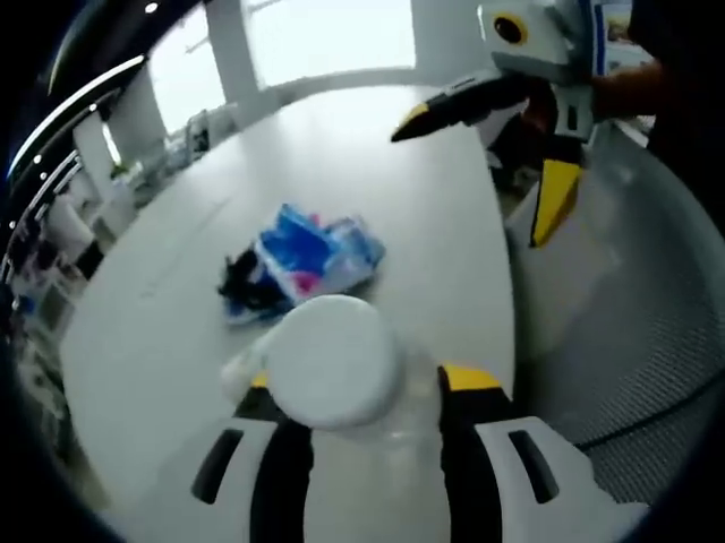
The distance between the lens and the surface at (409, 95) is 1051 millimetres.
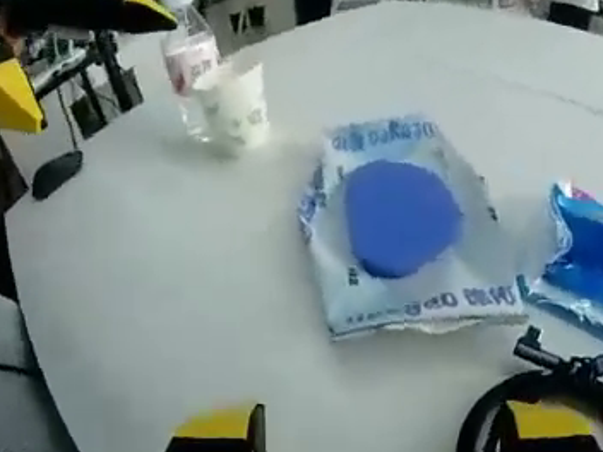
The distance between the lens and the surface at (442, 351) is 169 millimetres.
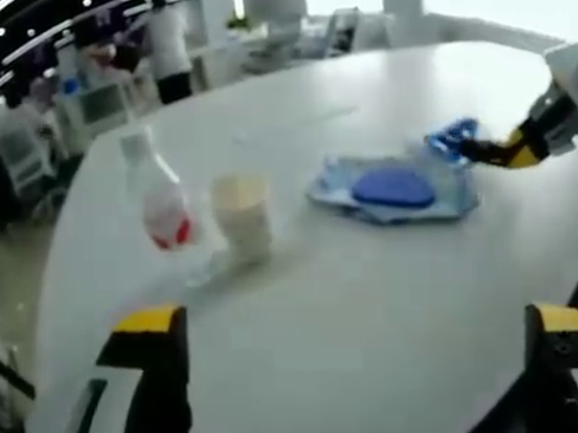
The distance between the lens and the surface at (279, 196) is 419 millimetres.
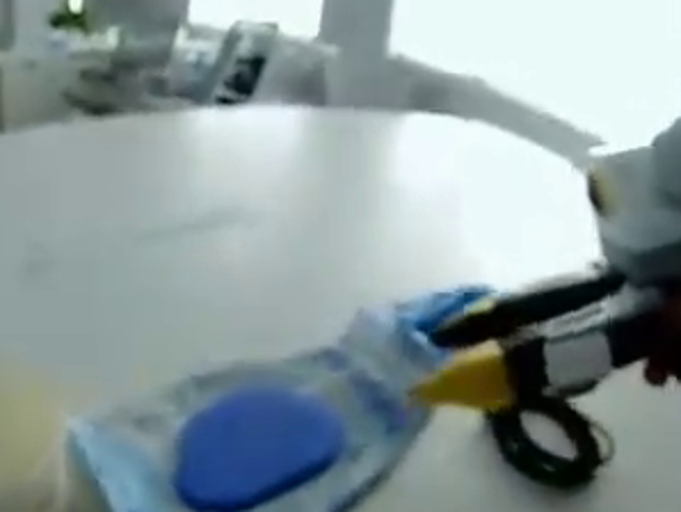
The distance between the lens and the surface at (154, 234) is 503 millimetres.
